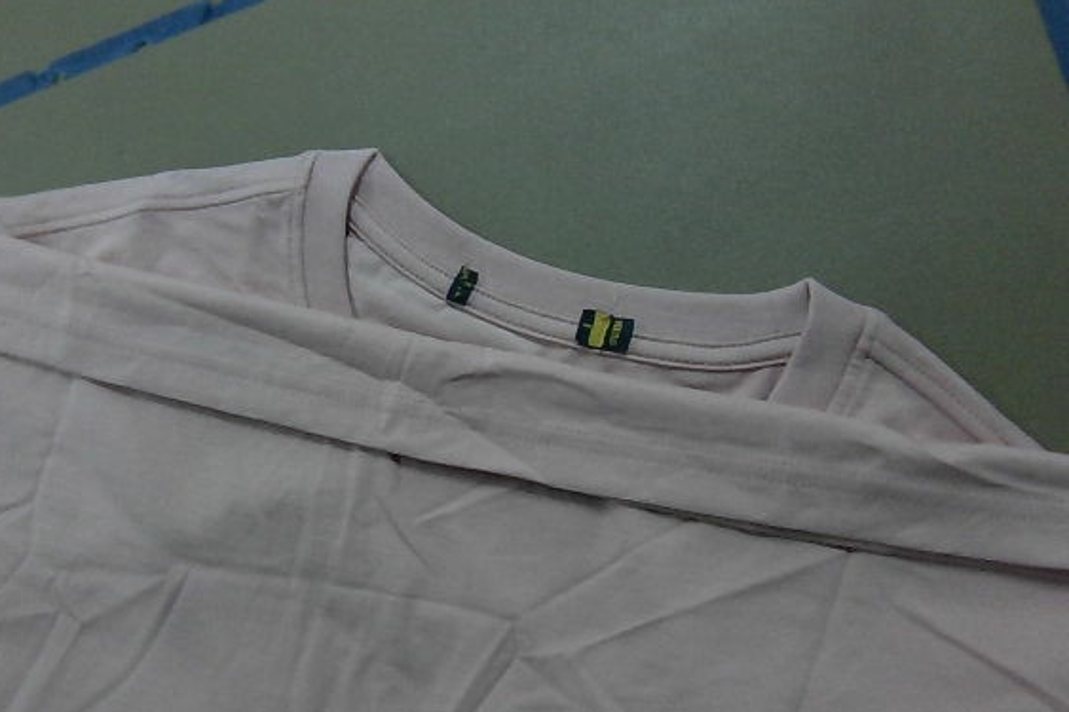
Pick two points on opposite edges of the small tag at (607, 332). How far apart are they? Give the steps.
Physical size ≈ 1.6 cm
Edges: (580, 325), (629, 338)
Size in the image = sqrt((629 - 580)^2 + (338 - 325)^2) = 51 px
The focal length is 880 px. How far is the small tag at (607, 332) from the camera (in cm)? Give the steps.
Distance from the camera = focal length * physical size / size in the image = 880 * 1.6 / 51 = 27.6 cm
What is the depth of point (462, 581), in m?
0.283
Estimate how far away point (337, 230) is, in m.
0.304
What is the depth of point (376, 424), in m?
0.292
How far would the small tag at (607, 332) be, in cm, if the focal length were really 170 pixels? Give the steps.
Distance from the camera = focal length * physical size / size in the image = 170 * 1.6 / 51 = 5.3 cm
